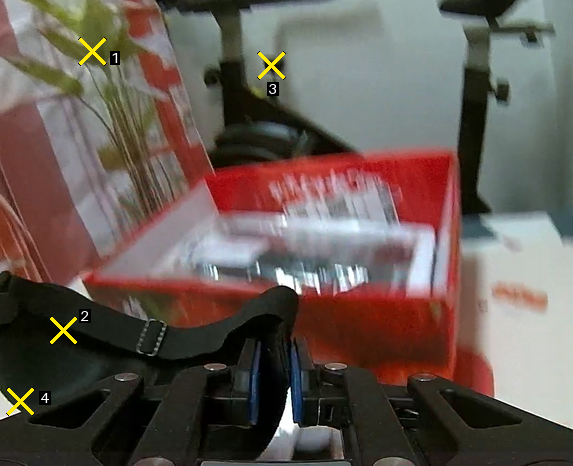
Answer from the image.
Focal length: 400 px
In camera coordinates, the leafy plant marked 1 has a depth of 0.66 m.
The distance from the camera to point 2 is 0.18 m.
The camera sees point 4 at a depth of 0.17 m.
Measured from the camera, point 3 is 0.91 m away.
